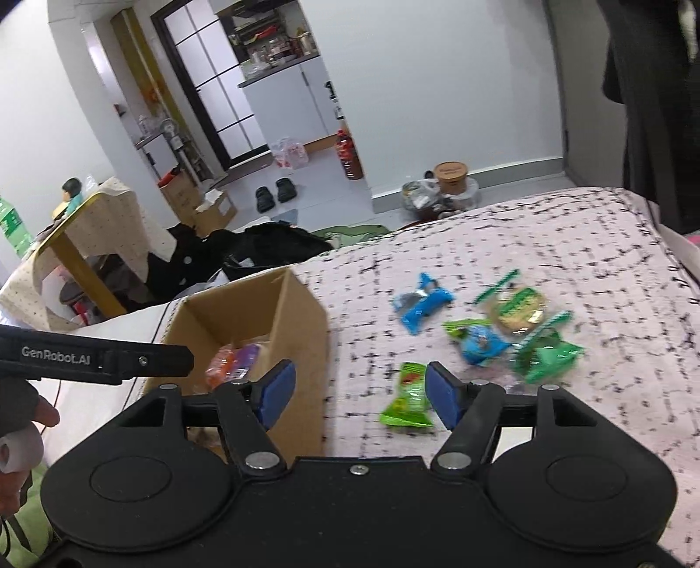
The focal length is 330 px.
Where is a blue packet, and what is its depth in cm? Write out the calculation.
Location: (422, 302)
Edge pixels: (400, 321), (439, 284)
Apparent span = √((439 - 400)² + (321 - 284)²) = 54 px
Real span ≈ 5.6 cm
Distance from the camera = focal length · real span / apparent span = 330 · 5.6 / 54 = 34.2 cm
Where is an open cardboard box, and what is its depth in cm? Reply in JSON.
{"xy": [302, 332], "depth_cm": 28.9}
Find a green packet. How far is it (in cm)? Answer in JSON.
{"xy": [409, 398], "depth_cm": 24.6}
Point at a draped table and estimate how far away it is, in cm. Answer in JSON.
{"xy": [88, 236], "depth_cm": 96.8}
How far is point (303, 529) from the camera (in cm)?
3.9
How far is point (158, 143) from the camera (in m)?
2.229
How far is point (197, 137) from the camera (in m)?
2.664
